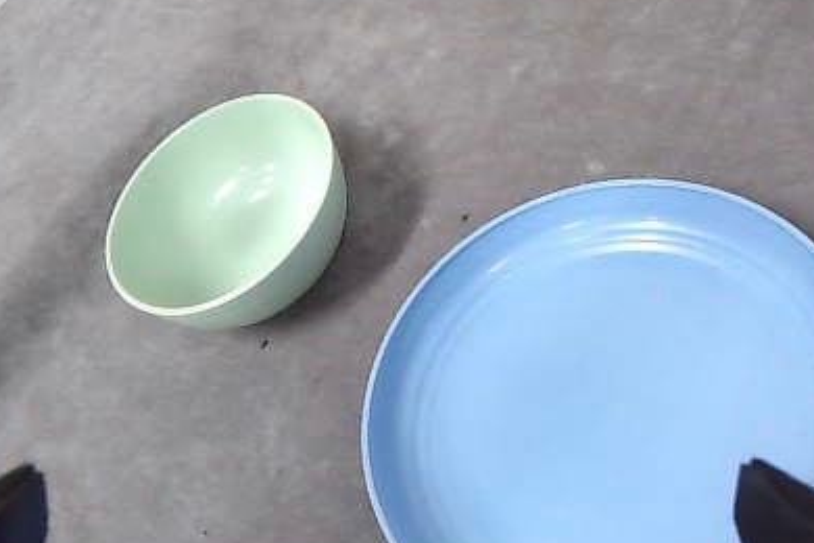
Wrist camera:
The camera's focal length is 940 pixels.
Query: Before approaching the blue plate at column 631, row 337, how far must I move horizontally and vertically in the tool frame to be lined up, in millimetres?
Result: right by 99 and down by 96
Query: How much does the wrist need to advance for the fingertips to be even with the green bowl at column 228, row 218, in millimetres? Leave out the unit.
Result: 412
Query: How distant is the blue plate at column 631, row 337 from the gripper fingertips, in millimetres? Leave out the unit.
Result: 284
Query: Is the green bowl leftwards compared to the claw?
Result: yes
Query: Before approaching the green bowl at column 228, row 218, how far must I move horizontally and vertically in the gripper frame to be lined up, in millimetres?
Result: left by 93 and down by 98
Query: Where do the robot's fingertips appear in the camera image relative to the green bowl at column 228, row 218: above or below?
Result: below
